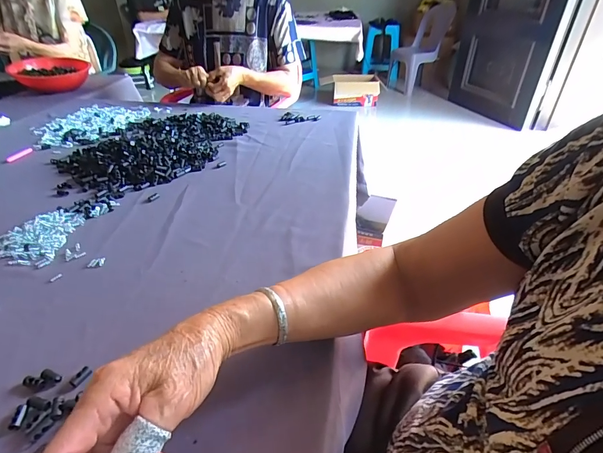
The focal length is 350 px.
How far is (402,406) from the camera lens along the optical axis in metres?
0.40

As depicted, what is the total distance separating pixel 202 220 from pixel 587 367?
472mm

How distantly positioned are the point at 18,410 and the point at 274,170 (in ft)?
1.67

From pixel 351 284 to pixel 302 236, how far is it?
194 millimetres

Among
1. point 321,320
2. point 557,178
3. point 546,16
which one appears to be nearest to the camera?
point 557,178

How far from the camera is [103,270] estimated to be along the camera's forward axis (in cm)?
45.1

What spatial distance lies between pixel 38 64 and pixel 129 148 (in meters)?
0.88

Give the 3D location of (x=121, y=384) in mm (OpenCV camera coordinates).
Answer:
(-110, 96, 213)

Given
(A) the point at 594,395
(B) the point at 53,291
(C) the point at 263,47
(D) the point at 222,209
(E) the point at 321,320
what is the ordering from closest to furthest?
(A) the point at 594,395 < (E) the point at 321,320 < (B) the point at 53,291 < (D) the point at 222,209 < (C) the point at 263,47

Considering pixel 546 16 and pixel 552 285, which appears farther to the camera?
pixel 546 16

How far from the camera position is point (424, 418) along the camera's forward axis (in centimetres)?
31.9

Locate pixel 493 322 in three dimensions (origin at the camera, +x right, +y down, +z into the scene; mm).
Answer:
(223, 111, 409)

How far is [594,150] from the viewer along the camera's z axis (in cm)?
22.5

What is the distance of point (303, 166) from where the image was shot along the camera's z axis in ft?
2.29

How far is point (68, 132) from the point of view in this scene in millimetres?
843

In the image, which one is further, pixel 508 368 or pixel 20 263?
pixel 20 263

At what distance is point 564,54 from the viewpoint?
2084 mm

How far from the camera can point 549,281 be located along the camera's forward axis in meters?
0.25

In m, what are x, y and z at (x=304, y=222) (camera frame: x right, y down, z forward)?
(0.004, -0.006, 0.542)

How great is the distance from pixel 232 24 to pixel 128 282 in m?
0.92

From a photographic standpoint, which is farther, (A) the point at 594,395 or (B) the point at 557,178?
(B) the point at 557,178

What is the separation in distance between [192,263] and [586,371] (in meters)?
0.41

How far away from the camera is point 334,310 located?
0.33 metres
